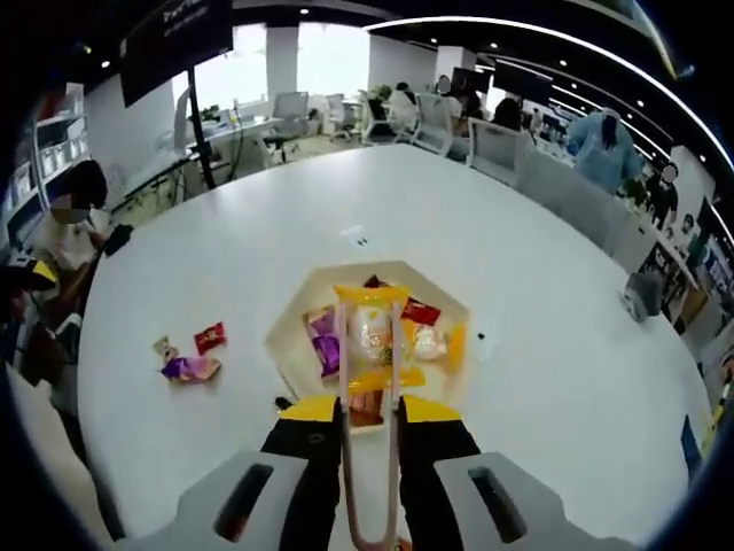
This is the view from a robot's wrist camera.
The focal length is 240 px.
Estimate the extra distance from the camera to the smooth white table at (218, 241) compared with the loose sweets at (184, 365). 19 centimeters
